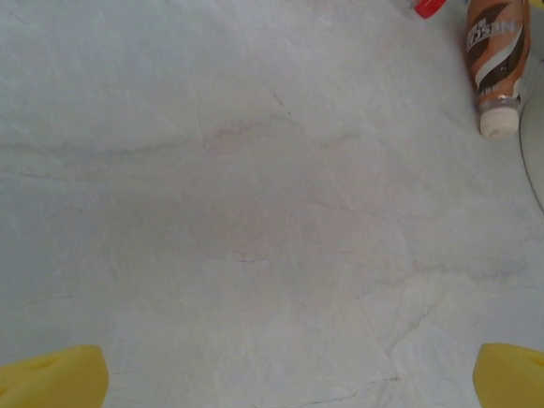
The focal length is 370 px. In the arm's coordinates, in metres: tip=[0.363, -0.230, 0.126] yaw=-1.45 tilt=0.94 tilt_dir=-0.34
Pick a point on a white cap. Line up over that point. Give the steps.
White cap: at (499, 122)
Going straight down, the gripper lands at: (177, 362)
Gap right in the image ≈ 0.272 m
Gap up in the image ≈ 0.211 m
Image right, in the arm's axes = (cos(yaw), sin(yaw)) = (cos(-1.45), sin(-1.45)) = (0.121, -0.993)
Image up, in the arm's axes = (-sin(yaw), cos(yaw)) = (0.993, 0.121)
Move = gap right · image right + gap up · image up = 0.272 · (0.121, -0.993) + 0.211 · (0.993, 0.121) = (0.242, -0.245) m
New position = tip + move = (0.363, -0.230) + (0.242, -0.245) = (0.605, -0.475) m
Distance to move = √(0.242² + (-0.245)²) = 0.344 m
Lined up before moving (within 0.02 m)? 0.344 ≥ 0.02, so no
